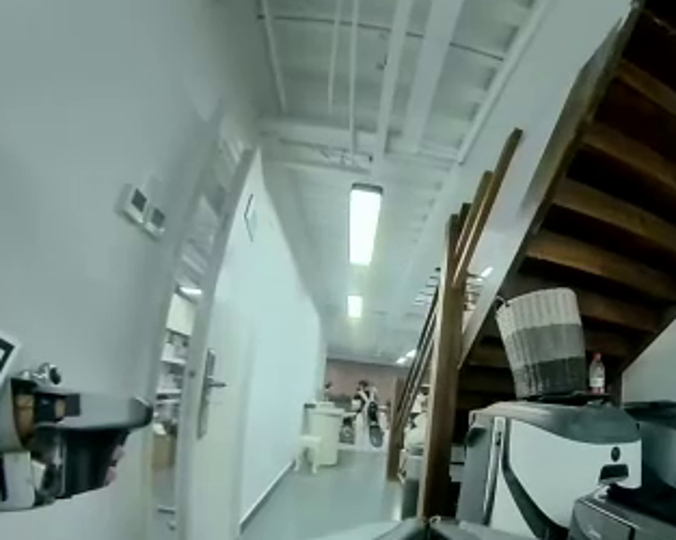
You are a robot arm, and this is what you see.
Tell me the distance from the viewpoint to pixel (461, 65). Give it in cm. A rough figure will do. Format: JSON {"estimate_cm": 147}
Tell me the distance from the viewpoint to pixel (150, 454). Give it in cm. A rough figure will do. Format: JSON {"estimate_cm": 97}
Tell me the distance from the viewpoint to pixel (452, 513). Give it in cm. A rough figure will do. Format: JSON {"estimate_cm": 153}
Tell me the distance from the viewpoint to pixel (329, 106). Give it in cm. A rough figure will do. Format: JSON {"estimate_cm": 166}
